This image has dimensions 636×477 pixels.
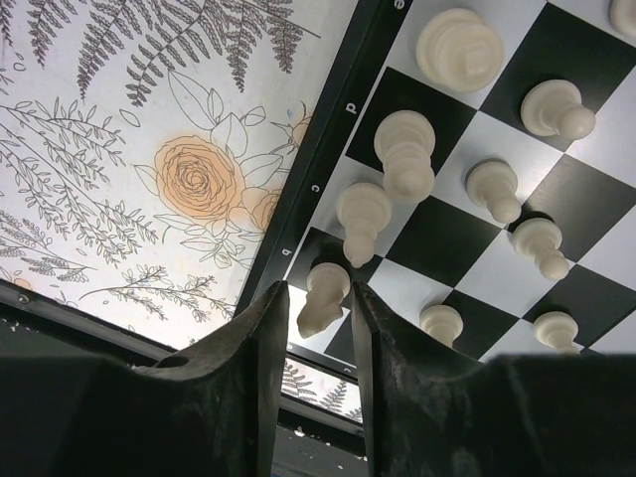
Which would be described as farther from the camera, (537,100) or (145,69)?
(145,69)

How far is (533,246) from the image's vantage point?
13.1 cm

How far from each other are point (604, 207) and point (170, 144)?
0.164 m

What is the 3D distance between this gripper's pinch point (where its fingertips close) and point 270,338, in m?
0.037

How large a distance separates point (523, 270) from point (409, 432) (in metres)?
0.109

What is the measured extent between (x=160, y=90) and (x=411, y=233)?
0.111 meters

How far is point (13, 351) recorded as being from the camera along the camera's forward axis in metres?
0.255

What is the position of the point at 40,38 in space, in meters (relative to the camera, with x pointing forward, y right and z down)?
(0.146, -0.107, -0.077)

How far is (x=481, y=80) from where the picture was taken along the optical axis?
7.9 centimetres

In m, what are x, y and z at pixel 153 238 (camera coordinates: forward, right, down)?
(0.188, -0.082, -0.002)

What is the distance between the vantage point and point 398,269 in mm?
157

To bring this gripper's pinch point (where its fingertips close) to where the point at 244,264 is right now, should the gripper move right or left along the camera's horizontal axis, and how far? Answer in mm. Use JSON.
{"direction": "left", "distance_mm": 35}

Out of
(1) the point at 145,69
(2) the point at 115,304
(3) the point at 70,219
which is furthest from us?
(2) the point at 115,304

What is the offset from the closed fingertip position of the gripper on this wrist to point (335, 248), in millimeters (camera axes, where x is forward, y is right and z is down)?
(7, 7, -17)

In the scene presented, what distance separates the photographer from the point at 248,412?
8.5 centimetres

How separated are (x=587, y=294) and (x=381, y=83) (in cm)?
11.3

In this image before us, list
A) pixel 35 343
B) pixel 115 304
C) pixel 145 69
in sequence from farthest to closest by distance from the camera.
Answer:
pixel 35 343 > pixel 115 304 > pixel 145 69

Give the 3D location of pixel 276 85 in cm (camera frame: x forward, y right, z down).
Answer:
(14.2, -1.7, -5.7)

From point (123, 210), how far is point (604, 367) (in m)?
0.191

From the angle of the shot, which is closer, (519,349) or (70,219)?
(519,349)

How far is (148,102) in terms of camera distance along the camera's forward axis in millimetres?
153

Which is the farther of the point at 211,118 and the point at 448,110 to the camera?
the point at 211,118

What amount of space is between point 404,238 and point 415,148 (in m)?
0.051

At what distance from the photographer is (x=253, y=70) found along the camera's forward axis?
0.140m

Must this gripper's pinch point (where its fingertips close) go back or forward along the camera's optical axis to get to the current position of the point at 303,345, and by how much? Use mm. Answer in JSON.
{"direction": "forward", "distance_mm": 39}

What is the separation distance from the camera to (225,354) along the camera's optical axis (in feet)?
0.268

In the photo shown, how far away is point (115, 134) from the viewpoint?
0.162m
